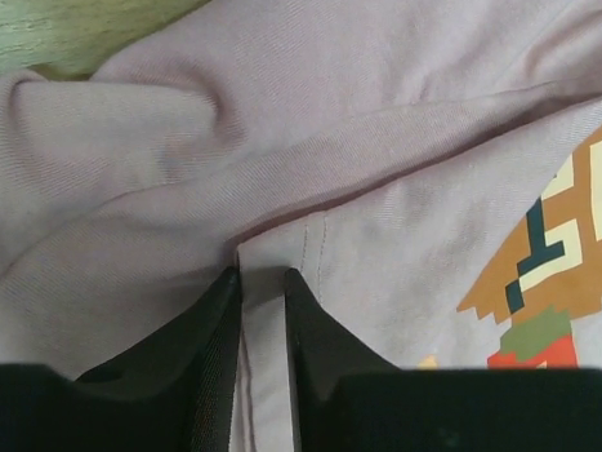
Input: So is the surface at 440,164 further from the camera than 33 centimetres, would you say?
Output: nope
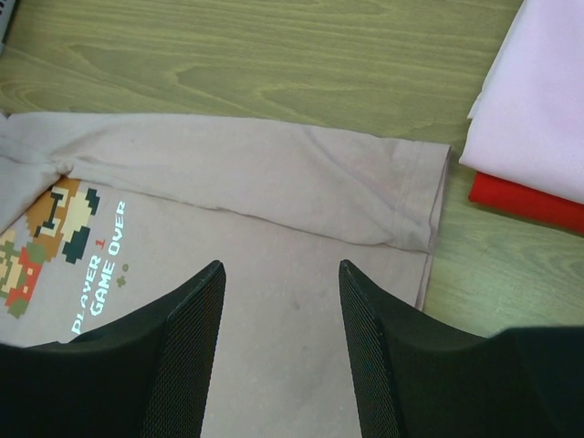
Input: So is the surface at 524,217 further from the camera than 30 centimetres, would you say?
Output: nope
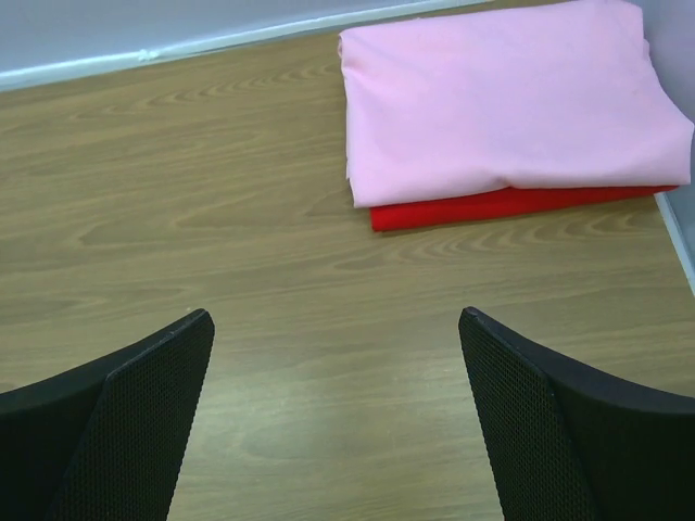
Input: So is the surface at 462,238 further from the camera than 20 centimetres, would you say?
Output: yep
